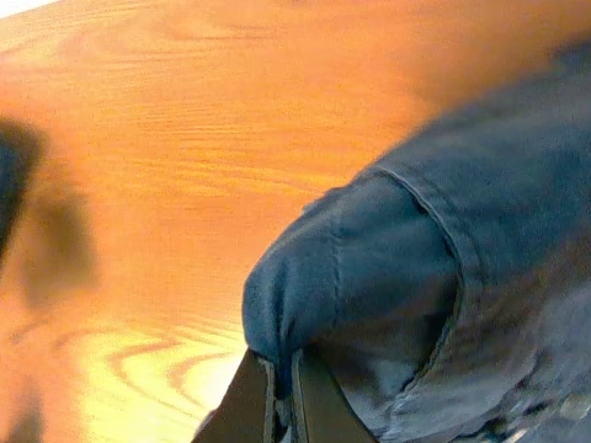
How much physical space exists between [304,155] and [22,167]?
49.6cm

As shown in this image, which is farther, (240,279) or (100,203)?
(100,203)

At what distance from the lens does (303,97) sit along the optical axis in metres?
0.461

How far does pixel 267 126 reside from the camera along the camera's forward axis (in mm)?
474

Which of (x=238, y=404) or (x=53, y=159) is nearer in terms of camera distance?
(x=238, y=404)

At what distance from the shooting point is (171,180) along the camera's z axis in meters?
0.517

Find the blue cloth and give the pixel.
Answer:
[482, 260]

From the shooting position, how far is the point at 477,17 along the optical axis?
0.401 metres

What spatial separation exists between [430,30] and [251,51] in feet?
0.693

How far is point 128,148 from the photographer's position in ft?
1.815

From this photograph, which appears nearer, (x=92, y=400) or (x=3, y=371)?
(x=92, y=400)

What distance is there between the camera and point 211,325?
46.4 cm

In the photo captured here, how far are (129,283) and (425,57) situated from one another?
44.5cm

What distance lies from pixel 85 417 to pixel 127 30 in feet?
1.821

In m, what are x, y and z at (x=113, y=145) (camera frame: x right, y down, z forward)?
(-0.263, -0.109, 0.565)

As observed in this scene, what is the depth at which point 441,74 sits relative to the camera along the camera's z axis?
1.335ft

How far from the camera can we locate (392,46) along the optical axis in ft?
1.410

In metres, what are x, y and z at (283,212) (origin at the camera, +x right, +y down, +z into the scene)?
(-0.014, -0.010, 0.450)
